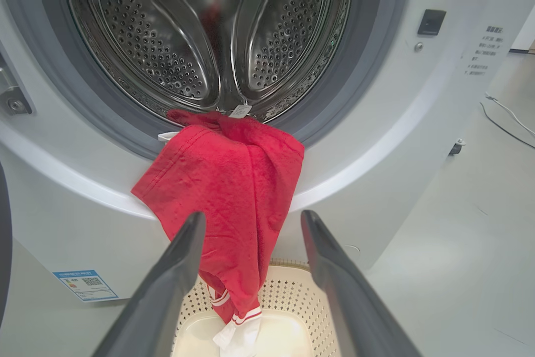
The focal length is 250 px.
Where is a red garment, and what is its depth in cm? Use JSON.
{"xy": [223, 173], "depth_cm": 22.7}
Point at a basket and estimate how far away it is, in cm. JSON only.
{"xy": [296, 335], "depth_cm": 32.1}
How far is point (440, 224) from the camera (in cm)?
65.3
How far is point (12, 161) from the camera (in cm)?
21.9
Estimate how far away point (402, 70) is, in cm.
22.3
